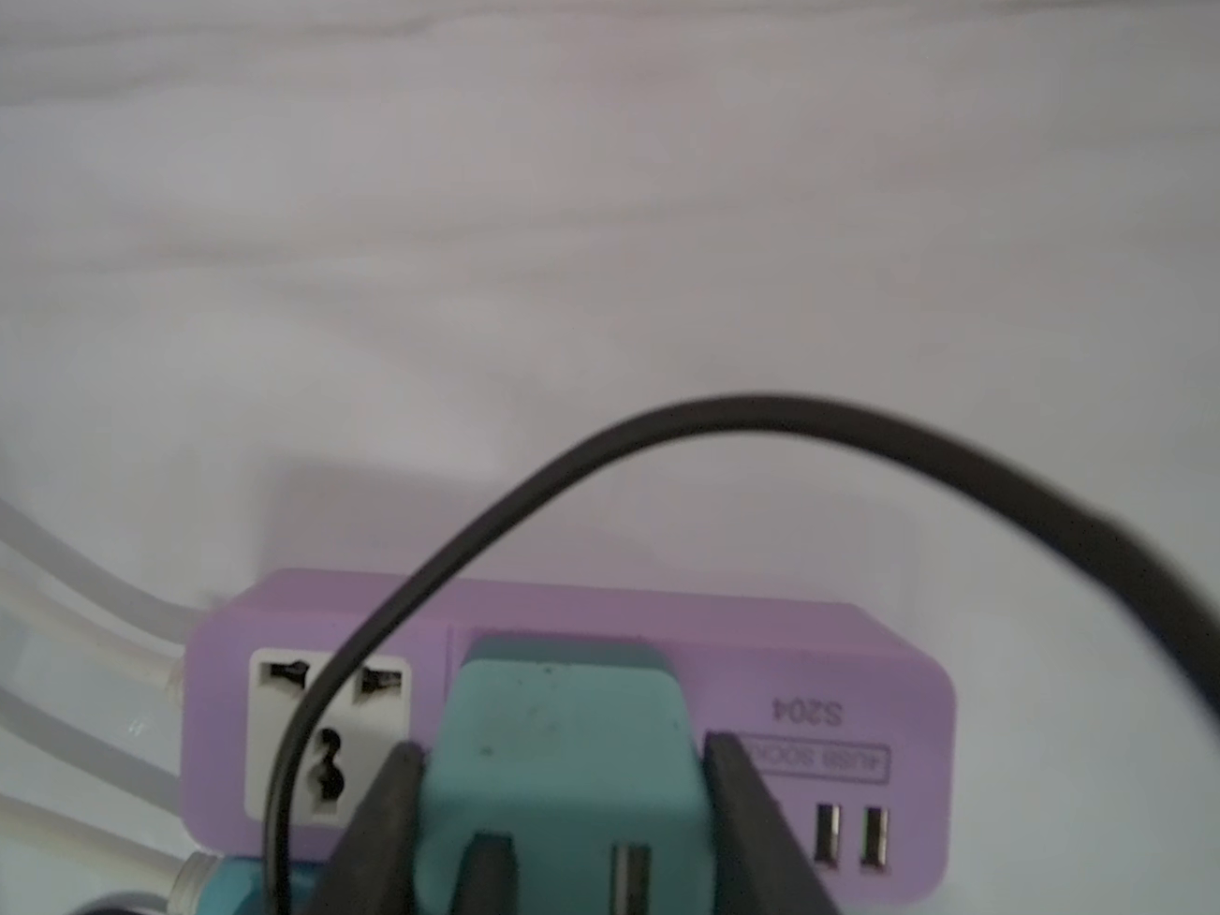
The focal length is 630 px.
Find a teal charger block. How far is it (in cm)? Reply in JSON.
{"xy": [564, 757], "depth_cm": 9.1}
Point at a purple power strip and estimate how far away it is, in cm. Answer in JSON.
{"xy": [838, 702], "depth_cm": 12.4}
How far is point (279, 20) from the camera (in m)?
0.15
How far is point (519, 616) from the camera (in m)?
0.13
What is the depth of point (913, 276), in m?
0.15
